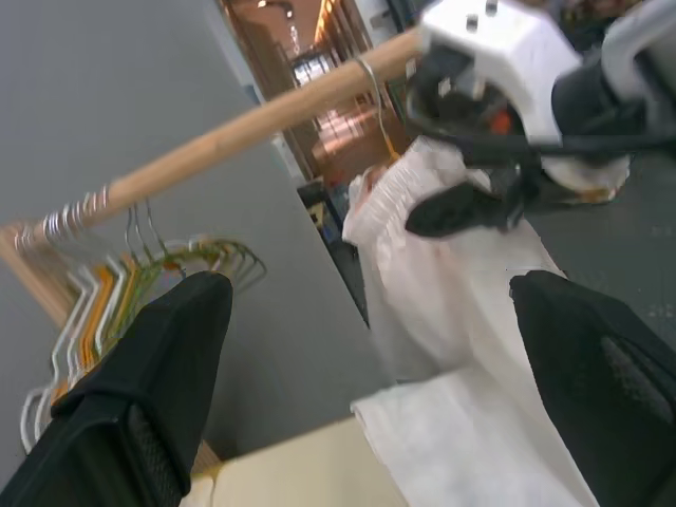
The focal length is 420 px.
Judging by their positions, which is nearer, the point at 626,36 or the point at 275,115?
the point at 626,36

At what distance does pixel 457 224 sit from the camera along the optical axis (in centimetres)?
27.2

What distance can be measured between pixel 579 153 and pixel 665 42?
4.5 centimetres

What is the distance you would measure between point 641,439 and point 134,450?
0.076 meters

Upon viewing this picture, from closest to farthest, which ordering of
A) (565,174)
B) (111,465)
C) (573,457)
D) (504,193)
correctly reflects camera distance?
1. (111,465)
2. (573,457)
3. (565,174)
4. (504,193)

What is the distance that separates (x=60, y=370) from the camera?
32.7cm

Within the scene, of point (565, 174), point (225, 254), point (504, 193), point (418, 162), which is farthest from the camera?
point (225, 254)

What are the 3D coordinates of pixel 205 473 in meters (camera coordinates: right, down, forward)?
(-0.154, 0.253, 0.479)

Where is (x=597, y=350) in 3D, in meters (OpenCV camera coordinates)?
(0.045, 0.016, 0.071)

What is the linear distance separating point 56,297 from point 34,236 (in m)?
0.054

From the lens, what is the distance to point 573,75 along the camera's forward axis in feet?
0.572

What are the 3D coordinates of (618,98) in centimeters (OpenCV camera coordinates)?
(11.2, -6.3, 16.2)

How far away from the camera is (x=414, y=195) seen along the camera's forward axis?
32.8cm

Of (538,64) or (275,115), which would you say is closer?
(538,64)

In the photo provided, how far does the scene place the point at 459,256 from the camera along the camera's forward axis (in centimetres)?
30.0

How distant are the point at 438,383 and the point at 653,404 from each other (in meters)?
0.330

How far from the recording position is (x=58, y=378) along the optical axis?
322 millimetres

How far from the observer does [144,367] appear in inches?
2.50

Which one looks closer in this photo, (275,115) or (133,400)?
(133,400)

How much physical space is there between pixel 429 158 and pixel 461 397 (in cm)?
20.1

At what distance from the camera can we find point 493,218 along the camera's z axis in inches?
10.00

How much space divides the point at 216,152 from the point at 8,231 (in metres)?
0.187

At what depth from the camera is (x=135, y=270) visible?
352 millimetres
